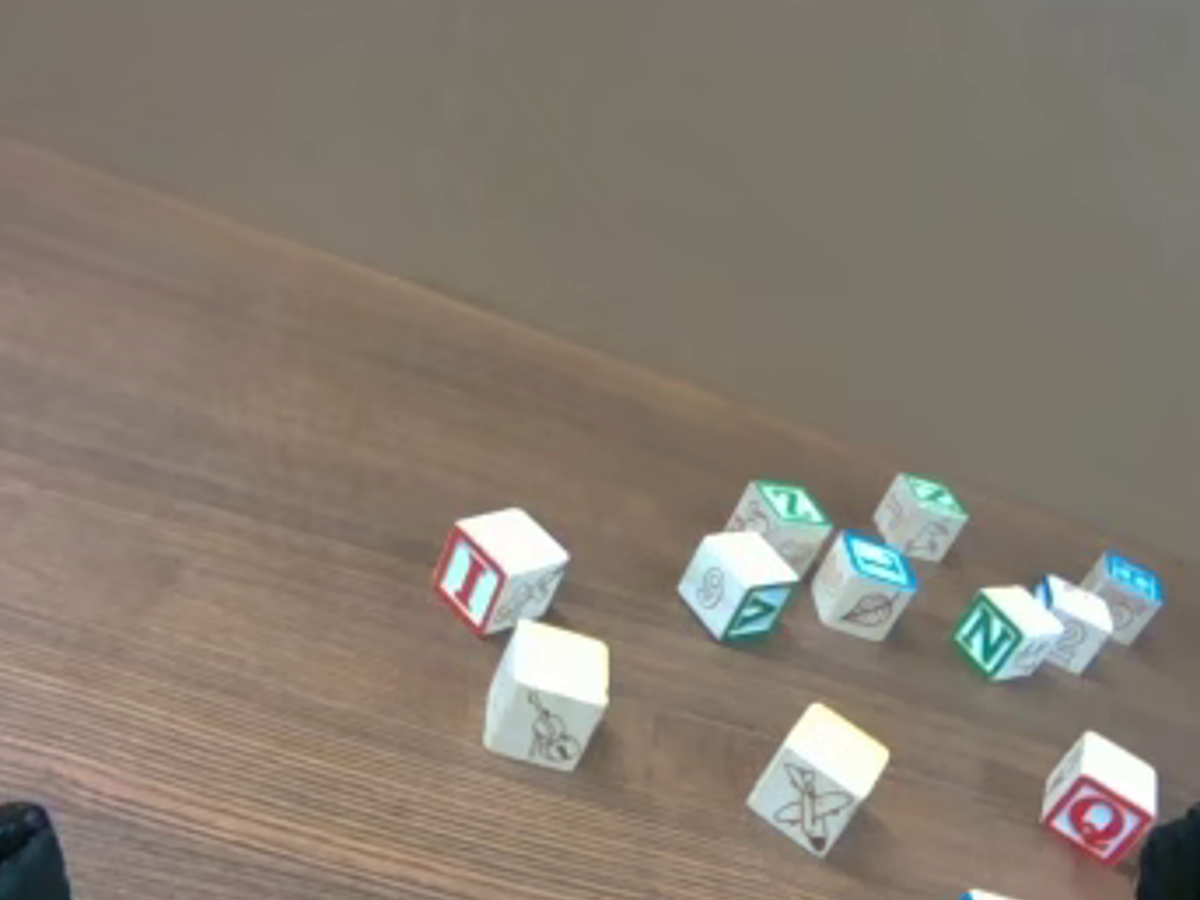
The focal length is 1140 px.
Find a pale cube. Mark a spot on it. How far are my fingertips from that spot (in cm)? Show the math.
Where the fingertips would meet: pixel (615, 864), depth ≈ 9.5 cm
Pale cube: pixel (820, 775), depth ≈ 35.7 cm
Forward = object depth - fingertip depth = 35.7 - 9.5 = 26.2 cm
Right of the fingertips ≈ 6.2 cm
Down from the fingertips ≈ 6.5 cm
Straight-line distance = √(forward² + right² + down²) = √(26.2² + 6.2² + 6.5²) = 27.7 cm
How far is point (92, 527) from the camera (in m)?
0.36
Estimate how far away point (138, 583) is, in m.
0.35
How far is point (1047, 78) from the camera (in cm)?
56.4
